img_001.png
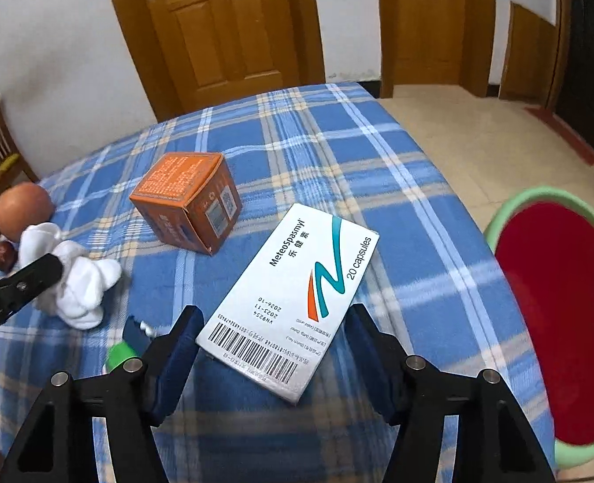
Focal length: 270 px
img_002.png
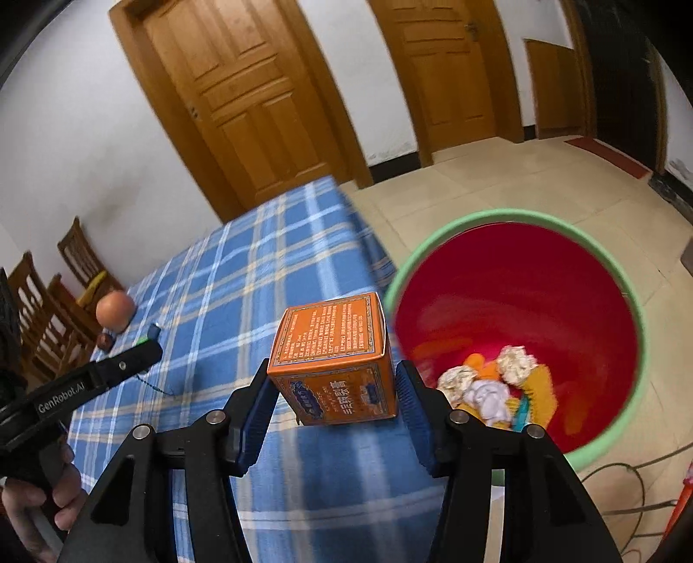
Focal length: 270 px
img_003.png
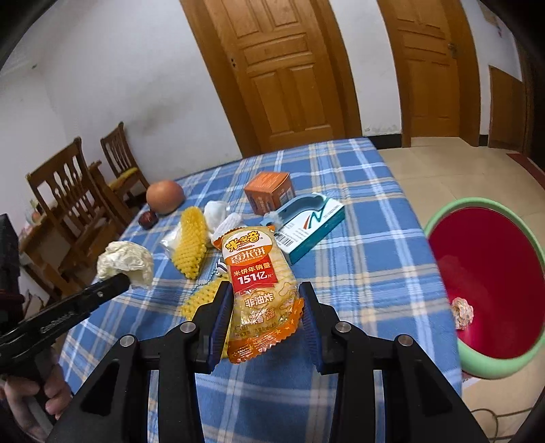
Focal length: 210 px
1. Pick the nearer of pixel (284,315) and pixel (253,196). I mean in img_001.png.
Pixel (284,315), it seems.
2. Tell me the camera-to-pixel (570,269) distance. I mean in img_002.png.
Approximately 0.201 m.
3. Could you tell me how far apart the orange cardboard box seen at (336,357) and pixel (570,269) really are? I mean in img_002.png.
~0.267 m
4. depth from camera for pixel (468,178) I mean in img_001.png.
It's 0.985 m away.
